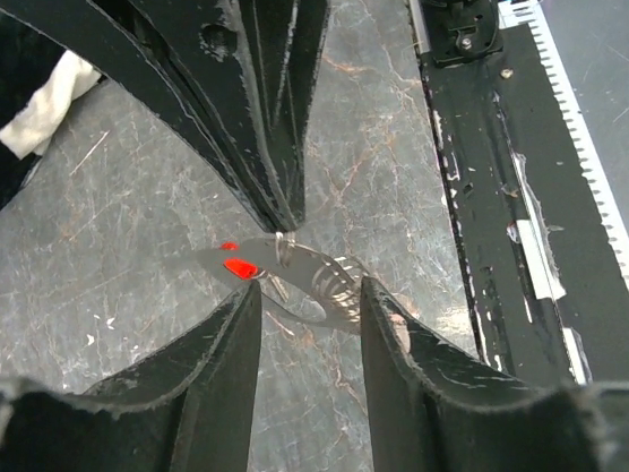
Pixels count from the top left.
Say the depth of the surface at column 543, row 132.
~0.440 metres.
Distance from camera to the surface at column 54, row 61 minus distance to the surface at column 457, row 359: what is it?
~0.455 metres.
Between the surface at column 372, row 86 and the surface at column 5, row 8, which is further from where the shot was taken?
The surface at column 372, row 86.
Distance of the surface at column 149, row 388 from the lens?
~0.074 metres.
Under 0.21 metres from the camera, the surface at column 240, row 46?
Yes.
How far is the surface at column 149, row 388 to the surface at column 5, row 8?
~0.080 metres.
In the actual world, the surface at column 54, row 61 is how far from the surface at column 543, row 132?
~0.522 metres.
